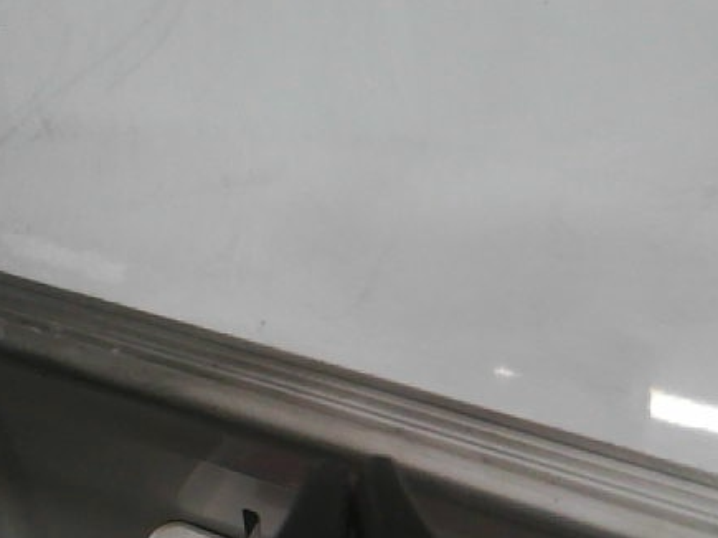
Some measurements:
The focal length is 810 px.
1. What's the range from the camera to the rail located at (319,398)? Round it.
Close to 8 inches.
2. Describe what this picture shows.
A smooth, shiny pale surface with faint scuffs is bordered by a grooved metallic edge running diagonally, with a dark area and some blurry objects below it.
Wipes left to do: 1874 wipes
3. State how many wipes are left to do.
There are 1874 wipes left to do.
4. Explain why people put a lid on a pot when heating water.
A lid traps heat and steam, so the water boils sooner.
5. Camera-to-pixel (357,23) range? Round it.
Around 8 inches.
6. Distance of pixel (713,243) relative to the rail located at (319,398)? Round it.
About 4 inches.
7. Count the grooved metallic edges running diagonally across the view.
Just one.
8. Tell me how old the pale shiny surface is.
Can't tell from the photo.
